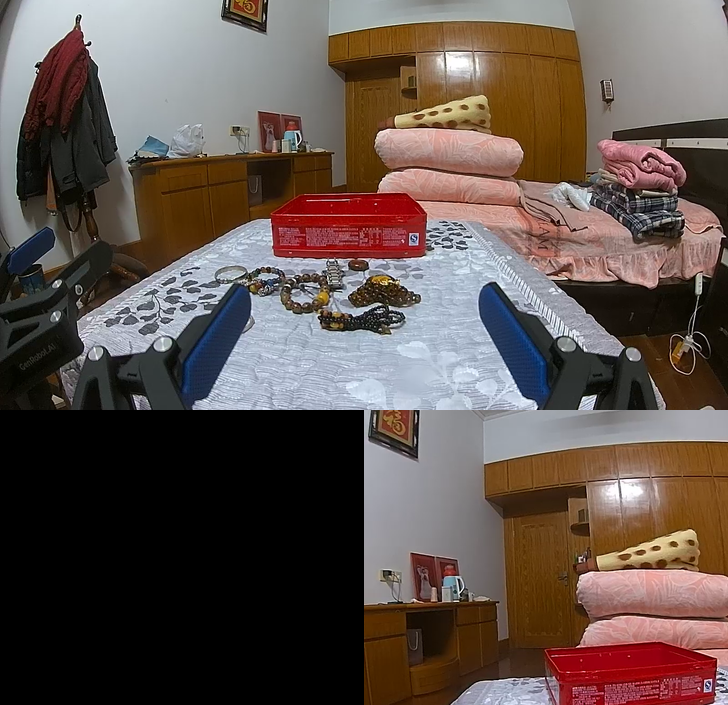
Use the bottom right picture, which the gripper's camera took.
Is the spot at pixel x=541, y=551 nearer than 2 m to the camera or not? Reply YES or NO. NO
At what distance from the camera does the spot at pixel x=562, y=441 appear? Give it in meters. About 4.07 m
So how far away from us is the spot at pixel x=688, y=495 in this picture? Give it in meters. About 3.53 m
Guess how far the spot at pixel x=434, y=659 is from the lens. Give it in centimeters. About 223 cm
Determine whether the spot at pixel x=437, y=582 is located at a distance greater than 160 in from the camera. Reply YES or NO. NO
